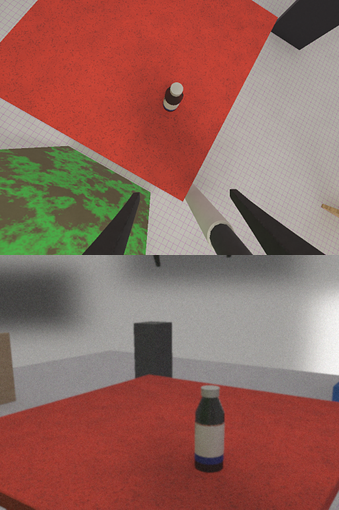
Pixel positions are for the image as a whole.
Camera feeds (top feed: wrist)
[INFO] the bottle near (x=172, y=97) lateral offset from jaws: 0.004 m to the left.
[INFO] the bottle near (x=172, y=97) along-axis offset from the fingertips: 0.237 m.
[INFO] tool-frame up/down offset to the bottle near (x=172, y=97): 0.102 m up.
